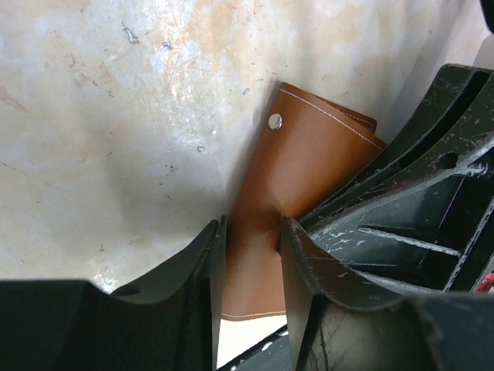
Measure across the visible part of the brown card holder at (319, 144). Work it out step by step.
Real size: about 11.2 cm
Edge pixels: (249, 318), (337, 105)
Size in the image = sqrt((337 - 249)^2 + (318 - 105)^2) = 230 px
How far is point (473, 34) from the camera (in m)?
0.205
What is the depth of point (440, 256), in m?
0.161
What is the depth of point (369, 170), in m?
0.165
